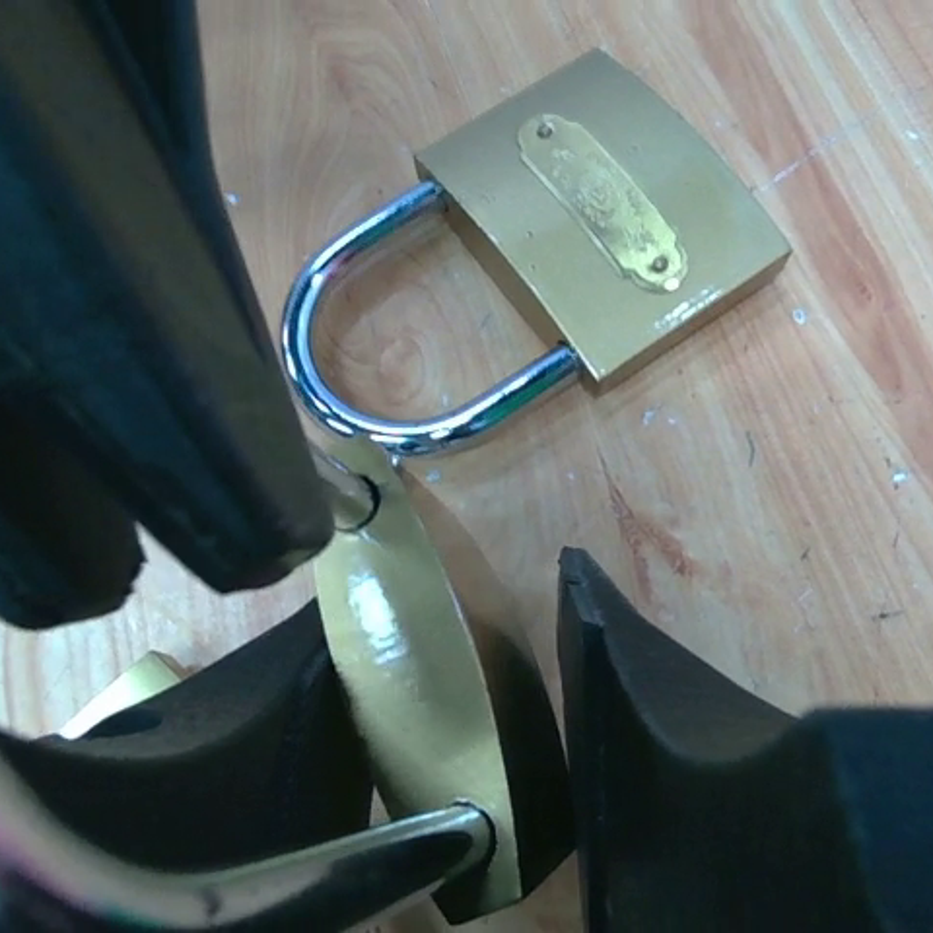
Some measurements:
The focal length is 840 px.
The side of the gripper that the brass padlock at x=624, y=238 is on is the right.
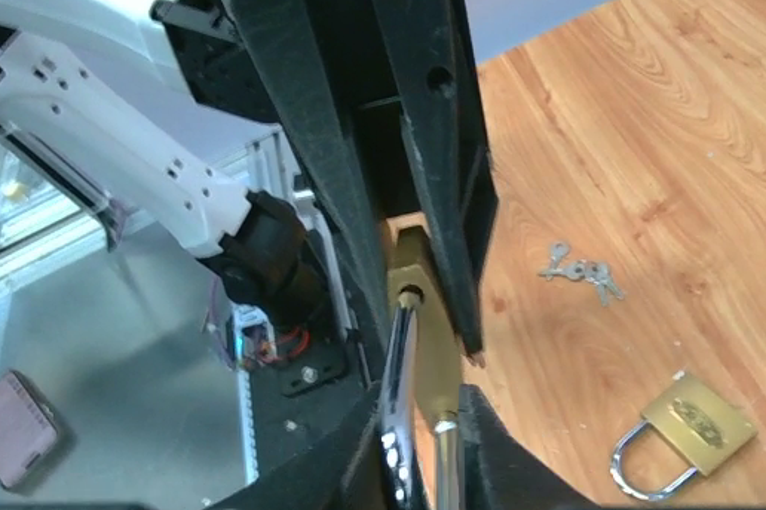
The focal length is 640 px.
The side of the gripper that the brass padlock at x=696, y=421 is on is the right.
